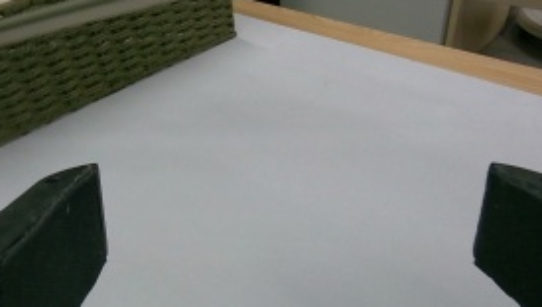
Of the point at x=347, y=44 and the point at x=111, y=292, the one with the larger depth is the point at x=347, y=44.
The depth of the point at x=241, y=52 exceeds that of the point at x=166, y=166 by 17 centimetres.
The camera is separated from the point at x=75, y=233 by 8 centimetres.
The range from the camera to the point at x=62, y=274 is 8 centimetres.
